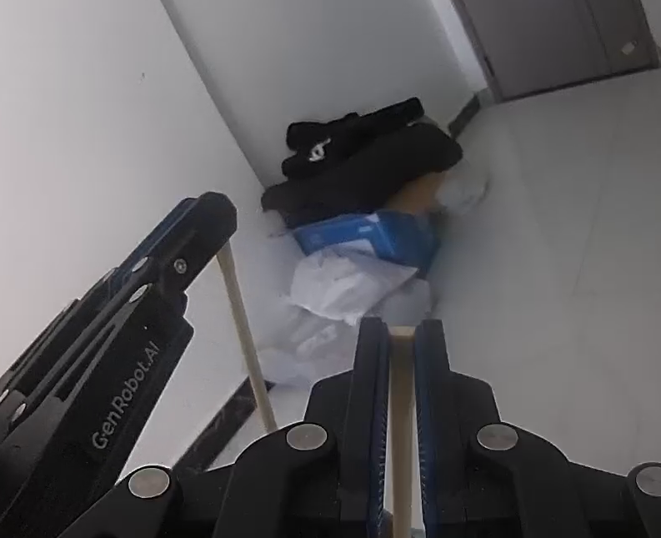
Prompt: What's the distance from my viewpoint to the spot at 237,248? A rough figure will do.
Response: 1.3 meters or so.

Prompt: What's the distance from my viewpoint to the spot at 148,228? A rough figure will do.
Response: 1.1 meters or so.

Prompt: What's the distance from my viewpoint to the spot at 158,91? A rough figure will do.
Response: 1.1 meters or so.

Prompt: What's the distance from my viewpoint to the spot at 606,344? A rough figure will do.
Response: 0.9 meters or so.

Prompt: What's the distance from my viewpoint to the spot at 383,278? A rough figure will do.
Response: 1.2 meters or so.

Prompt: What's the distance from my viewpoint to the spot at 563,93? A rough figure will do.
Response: 2.0 meters or so.

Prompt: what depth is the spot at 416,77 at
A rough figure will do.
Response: About 2.0 meters from the camera.

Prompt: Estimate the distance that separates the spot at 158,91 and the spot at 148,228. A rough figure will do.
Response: Around 0.3 meters, point to point.

